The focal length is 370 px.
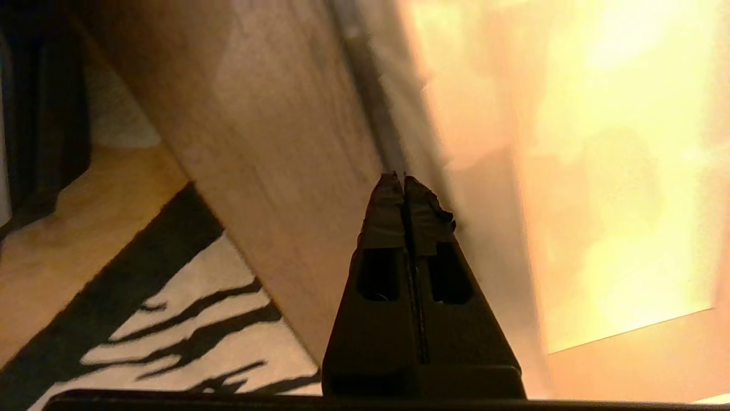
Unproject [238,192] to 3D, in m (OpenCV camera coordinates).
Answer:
(-0.190, -0.021, 0.543)

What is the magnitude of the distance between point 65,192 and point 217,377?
0.42 metres

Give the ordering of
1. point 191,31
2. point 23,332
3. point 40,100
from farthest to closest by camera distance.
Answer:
point 23,332 → point 191,31 → point 40,100

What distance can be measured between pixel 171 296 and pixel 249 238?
0.17 meters

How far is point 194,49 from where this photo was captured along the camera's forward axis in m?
0.45

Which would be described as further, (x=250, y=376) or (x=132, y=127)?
(x=250, y=376)

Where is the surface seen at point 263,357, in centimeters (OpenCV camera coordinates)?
(-19.6, 28.5, 69.3)

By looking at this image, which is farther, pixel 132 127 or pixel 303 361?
pixel 303 361

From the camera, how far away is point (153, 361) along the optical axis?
2.188 feet

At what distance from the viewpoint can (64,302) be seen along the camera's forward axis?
59.1 cm

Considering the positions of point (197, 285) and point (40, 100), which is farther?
point (197, 285)

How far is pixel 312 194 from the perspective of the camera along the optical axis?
55.8 centimetres

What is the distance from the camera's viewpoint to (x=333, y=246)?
0.60 m

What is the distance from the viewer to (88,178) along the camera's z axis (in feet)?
1.66

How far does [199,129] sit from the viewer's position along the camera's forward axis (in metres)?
0.50

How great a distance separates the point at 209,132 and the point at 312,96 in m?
0.15

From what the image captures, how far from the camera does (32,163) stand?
0.905ft

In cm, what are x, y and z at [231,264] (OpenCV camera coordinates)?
(-21.8, 9.3, 59.5)

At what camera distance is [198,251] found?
0.58m

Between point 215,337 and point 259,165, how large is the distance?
34.0cm

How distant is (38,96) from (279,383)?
622 mm

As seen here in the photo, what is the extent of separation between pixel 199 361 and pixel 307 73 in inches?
21.81

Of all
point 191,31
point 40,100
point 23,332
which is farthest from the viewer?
point 23,332
